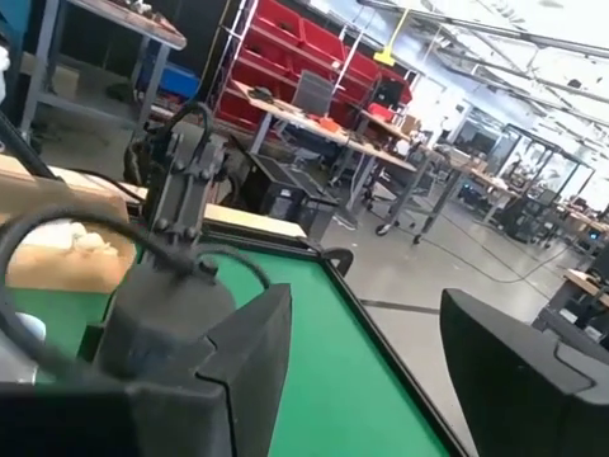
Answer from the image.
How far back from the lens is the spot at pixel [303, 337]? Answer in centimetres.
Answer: 68
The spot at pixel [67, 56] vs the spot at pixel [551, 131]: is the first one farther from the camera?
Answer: No.
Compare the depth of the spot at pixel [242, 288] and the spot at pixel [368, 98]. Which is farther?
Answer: spot at pixel [368, 98]
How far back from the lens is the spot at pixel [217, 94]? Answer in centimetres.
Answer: 417
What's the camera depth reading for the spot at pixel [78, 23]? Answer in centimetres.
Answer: 315
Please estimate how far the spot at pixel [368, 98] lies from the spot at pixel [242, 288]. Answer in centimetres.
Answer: 424
